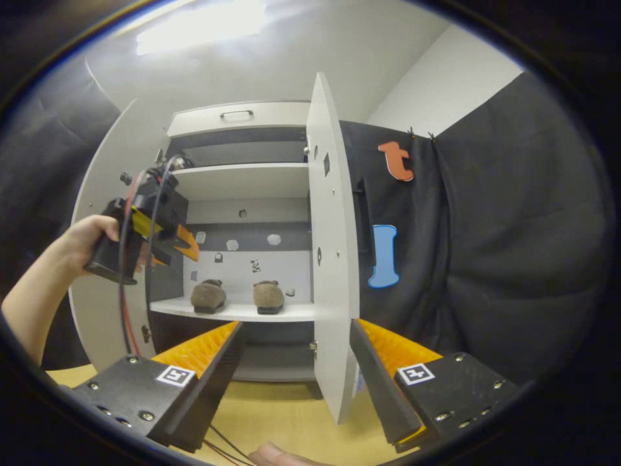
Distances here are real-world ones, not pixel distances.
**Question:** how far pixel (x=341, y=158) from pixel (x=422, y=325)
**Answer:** 41.6 inches

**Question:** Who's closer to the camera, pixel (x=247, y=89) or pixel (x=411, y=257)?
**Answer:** pixel (x=411, y=257)

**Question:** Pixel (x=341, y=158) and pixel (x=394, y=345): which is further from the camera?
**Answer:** pixel (x=341, y=158)

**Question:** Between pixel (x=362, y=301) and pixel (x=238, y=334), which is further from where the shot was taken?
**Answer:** pixel (x=362, y=301)

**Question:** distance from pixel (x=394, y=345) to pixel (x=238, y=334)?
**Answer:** 4.1 inches

